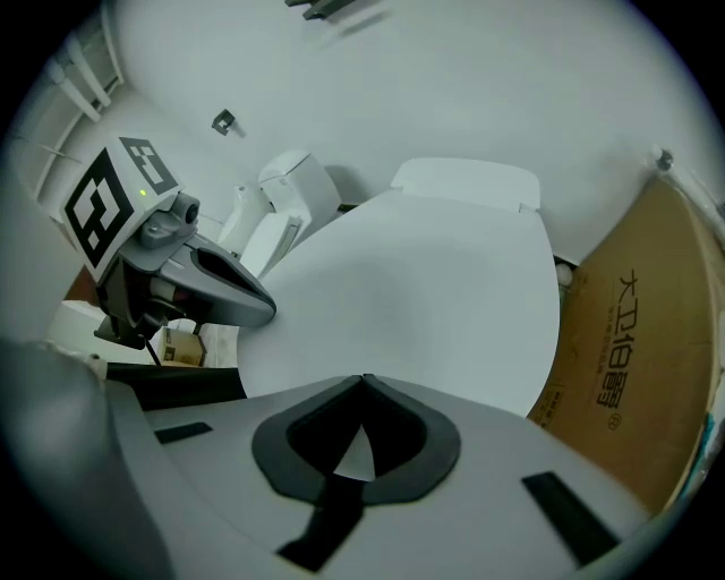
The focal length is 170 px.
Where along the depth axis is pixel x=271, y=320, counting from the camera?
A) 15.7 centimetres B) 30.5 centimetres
A)
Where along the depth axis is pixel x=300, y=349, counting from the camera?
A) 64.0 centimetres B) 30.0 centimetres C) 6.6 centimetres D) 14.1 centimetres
D)
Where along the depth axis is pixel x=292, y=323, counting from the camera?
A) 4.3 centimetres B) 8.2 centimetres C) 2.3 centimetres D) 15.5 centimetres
D)
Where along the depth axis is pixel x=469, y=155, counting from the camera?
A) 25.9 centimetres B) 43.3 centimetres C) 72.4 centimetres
B)
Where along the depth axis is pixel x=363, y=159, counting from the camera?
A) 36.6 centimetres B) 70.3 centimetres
B)
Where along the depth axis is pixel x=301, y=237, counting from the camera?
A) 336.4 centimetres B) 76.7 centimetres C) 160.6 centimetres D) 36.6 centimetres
B)
